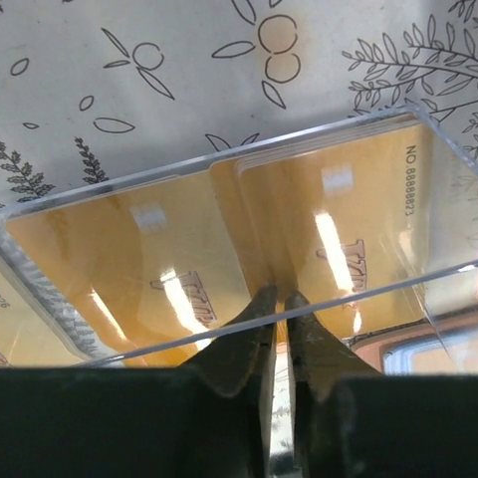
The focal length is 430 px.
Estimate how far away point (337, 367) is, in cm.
8.0
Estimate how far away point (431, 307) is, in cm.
17.8
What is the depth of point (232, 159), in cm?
12.1
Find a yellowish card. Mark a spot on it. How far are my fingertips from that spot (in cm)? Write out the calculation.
Where the fingertips would meet: at (280, 297), depth ≈ 14.9 cm
Yellowish card: at (130, 249), depth ≈ 13.4 cm
Forward = object depth - fingertip depth = 13.4 - 14.9 = -1.5 cm
Right of the fingertips ≈ -4.7 cm
Down from the fingertips ≈ -1.7 cm
Total distance = √(forward² + right² + down²) = √((-1.5)² + (-4.7)² + (-1.7)²) = 5.2 cm
